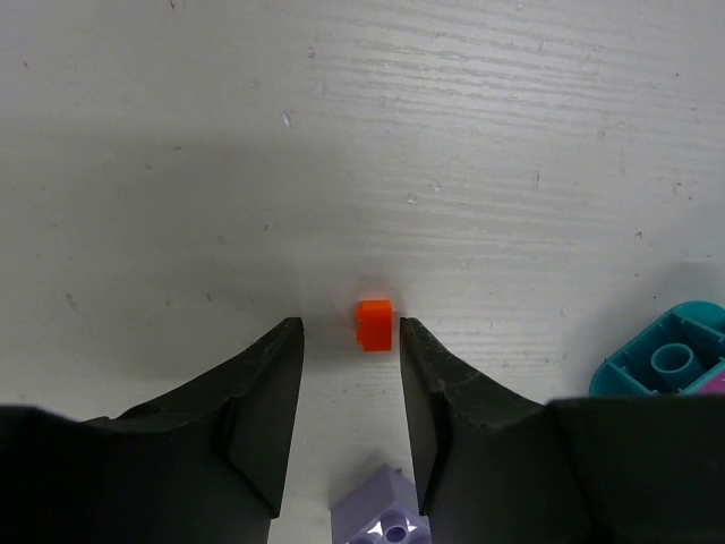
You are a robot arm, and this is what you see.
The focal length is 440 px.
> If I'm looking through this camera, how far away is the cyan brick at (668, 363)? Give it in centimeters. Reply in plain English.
The distance between the lens and the cyan brick at (668, 363) is 15.6 cm.
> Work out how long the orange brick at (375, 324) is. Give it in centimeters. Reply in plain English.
Taking its longest dimension, the orange brick at (375, 324) measures about 1.7 cm.
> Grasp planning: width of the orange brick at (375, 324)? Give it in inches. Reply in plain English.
A grasp on the orange brick at (375, 324) requires a jaw opening of about 0.4 in.
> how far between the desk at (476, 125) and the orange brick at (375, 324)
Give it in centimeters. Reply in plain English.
The distance of the desk at (476, 125) from the orange brick at (375, 324) is about 7.1 cm.
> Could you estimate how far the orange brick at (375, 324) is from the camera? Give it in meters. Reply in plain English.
The estimated depth of the orange brick at (375, 324) from the camera is 0.146 m.
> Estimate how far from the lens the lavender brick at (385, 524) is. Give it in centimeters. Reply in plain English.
The depth of the lavender brick at (385, 524) is 15.6 cm.
